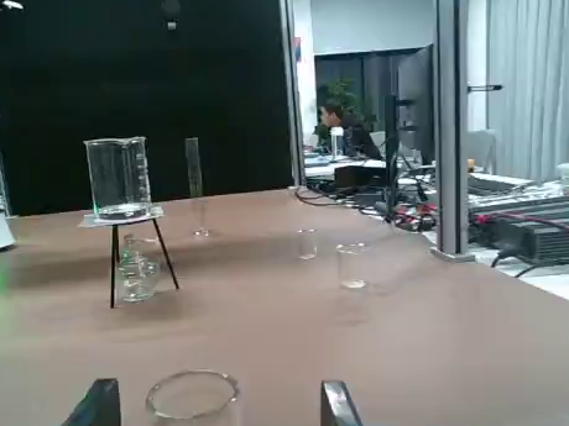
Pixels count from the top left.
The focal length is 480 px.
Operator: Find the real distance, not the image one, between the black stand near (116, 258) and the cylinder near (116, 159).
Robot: 0.155 m
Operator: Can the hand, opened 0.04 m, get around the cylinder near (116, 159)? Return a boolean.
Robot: false
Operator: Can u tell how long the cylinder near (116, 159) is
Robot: 0.120 m
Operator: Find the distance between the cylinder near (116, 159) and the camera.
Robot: 0.712 m
